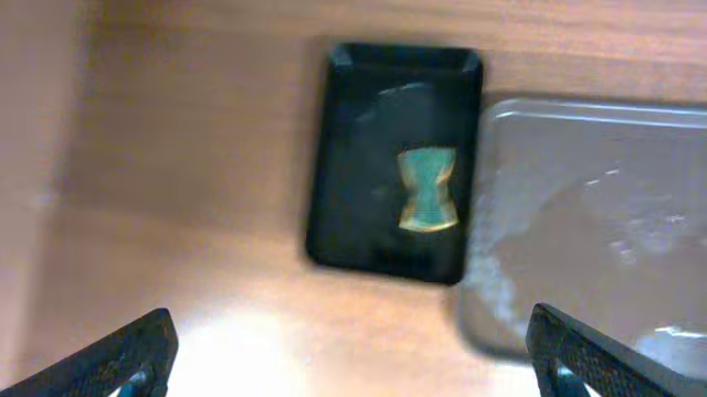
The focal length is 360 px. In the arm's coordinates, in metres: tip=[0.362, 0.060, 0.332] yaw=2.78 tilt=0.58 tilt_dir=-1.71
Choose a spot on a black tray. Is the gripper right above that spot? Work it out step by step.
Black tray: pixel (365, 165)
Going straight down, the gripper lands at: (395, 257)
Offset right in the image ≈ -0.037 m
Offset up in the image ≈ 0.112 m
Image right, in the arm's axes = (cos(yaw), sin(yaw)) = (cos(2.78), sin(2.78)) = (-0.935, 0.354)
Image up, in the arm's axes = (-sin(yaw), cos(yaw)) = (-0.354, -0.935)
Move = offset right × image right + offset up × image up = -0.037 × (-0.935, 0.354) + 0.112 × (-0.354, -0.935) = (-0.005, -0.118) m
Target = tip + move = (0.362, 0.060) + (-0.005, -0.118) = (0.357, -0.058) m
Length of the move = √((-0.005)² + (-0.118)²) = 0.118 m
Lined up (within 0.02 m)? 0.118 ≥ 0.02, so no
